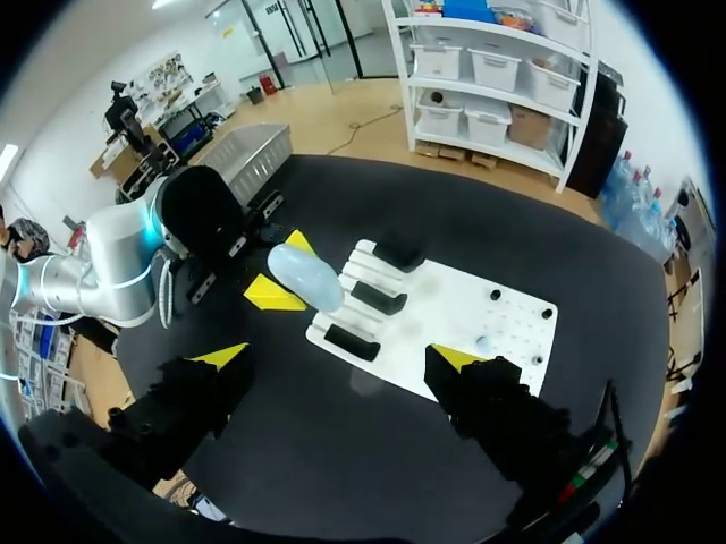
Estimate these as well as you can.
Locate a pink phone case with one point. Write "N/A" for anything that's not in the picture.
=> N/A
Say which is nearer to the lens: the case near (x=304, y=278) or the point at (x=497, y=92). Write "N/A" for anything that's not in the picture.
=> The case near (x=304, y=278), I think.
